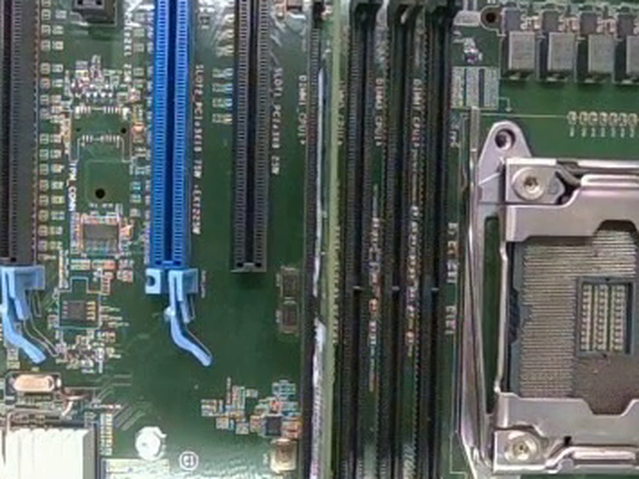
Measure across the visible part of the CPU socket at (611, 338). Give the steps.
Physical size ≈ 8.3 cm
Edge pixels: (610, 471), (613, 160)
Size in the image = √((613 - 610)² + (471 - 160)²) = 311 px
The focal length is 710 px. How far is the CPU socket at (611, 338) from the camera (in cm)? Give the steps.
Depth = focal length · physical size / size in the image = 710 · 8.3 / 311 = 18.9 cm
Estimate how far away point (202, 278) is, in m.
0.19
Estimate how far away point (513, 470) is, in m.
0.19
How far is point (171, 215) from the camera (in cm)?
18.3
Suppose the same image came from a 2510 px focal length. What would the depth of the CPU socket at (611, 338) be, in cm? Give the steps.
Depth = focal length · physical size / size in the image = 2510 · 8.3 / 311 = 67.0 cm
